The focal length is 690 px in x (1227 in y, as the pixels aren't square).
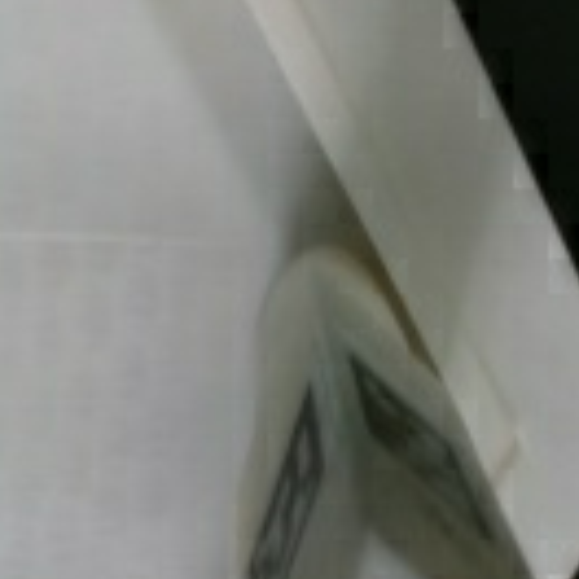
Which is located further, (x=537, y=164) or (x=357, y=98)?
(x=537, y=164)

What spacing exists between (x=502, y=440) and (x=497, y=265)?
20 mm

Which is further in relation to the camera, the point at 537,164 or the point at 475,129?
the point at 537,164

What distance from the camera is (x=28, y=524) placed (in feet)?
0.519

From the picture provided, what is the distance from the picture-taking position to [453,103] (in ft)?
0.409

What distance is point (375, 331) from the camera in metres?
0.128

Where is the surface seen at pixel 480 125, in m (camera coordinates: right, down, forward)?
(0.035, -0.017, 0.125)

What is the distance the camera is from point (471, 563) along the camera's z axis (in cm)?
7.6

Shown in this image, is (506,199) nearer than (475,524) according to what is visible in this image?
No

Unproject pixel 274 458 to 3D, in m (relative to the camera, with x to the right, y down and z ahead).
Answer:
(-0.002, 0.015, 0.109)

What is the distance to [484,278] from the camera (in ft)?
0.425

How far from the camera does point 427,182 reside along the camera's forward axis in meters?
0.127

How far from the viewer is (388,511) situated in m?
0.071

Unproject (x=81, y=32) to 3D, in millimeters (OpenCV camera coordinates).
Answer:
(-42, -29, 145)

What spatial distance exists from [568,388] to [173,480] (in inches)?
3.40

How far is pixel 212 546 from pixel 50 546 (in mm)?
36

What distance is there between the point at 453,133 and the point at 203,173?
0.054 metres

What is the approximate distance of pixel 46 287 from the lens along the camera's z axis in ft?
0.497

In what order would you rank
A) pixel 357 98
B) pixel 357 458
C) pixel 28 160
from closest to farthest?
pixel 357 458 < pixel 357 98 < pixel 28 160

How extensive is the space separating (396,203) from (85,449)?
7.7 centimetres

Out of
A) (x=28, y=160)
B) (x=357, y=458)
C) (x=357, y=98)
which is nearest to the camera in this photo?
(x=357, y=458)

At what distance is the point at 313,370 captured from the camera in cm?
10.3
